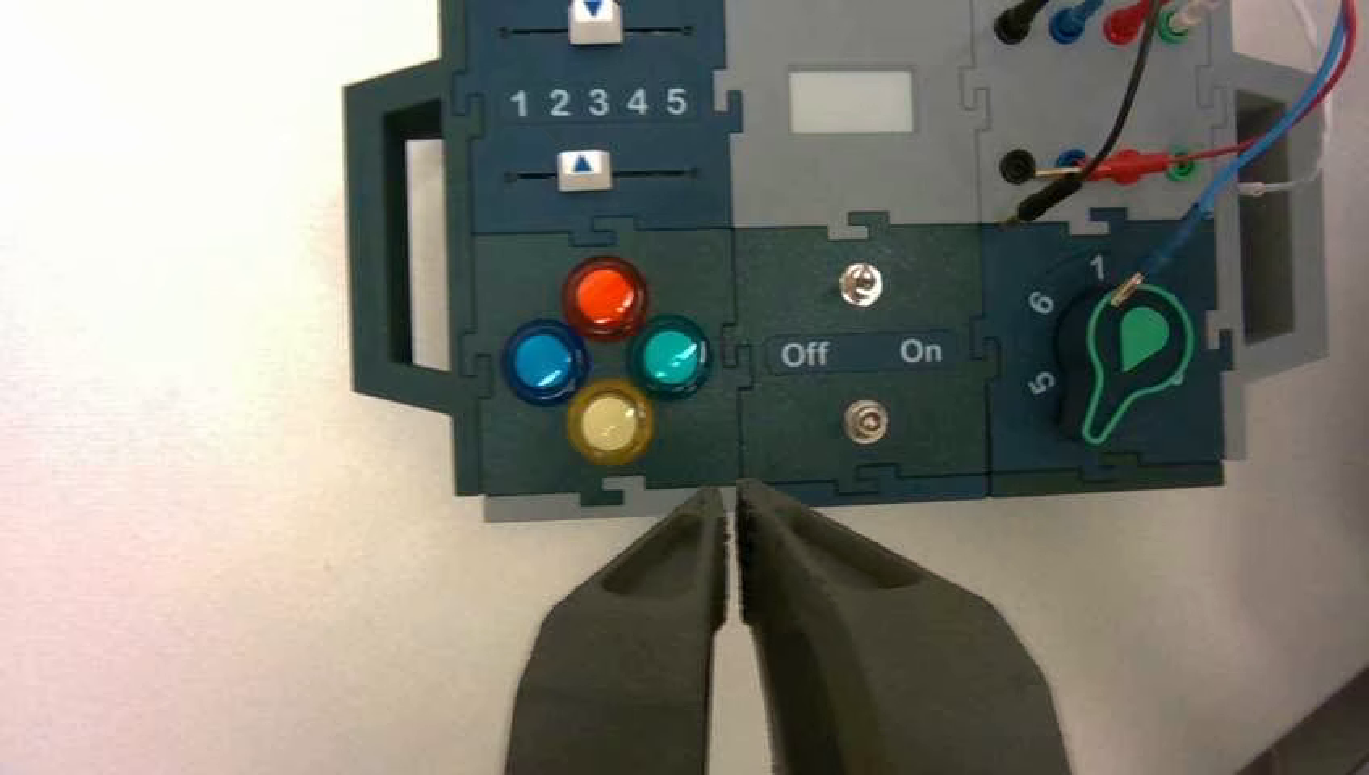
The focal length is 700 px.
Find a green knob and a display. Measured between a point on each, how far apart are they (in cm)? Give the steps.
Green knob: at (1135, 360), depth ≈ 26.2 cm
Display: at (849, 102), depth ≈ 27.8 cm
Gap in the image plane ≈ 14.7 cm
Depth gap = 27.8 − 26.2 = 1.6 cm
Straight-line distance = √(gap in the image plane² + depth gap²) = √(14.7² + 1.6²) = 14.8 cm
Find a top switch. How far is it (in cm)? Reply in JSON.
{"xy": [861, 286], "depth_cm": 27.7}
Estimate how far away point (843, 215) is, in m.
0.278
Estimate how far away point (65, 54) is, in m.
0.295
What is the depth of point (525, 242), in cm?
27.0
